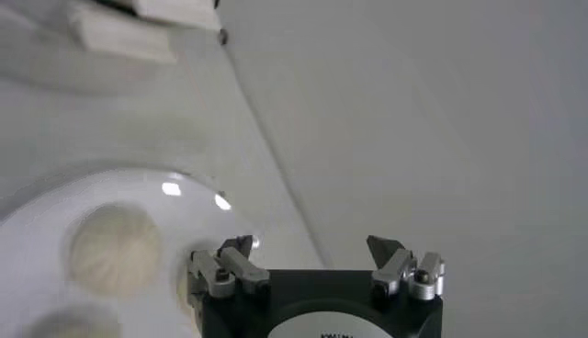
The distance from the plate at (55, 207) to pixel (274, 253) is 26.9 cm.
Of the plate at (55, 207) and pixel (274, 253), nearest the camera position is the plate at (55, 207).
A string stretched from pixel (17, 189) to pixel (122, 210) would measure 8.7 cm.
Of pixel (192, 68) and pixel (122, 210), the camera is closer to pixel (122, 210).
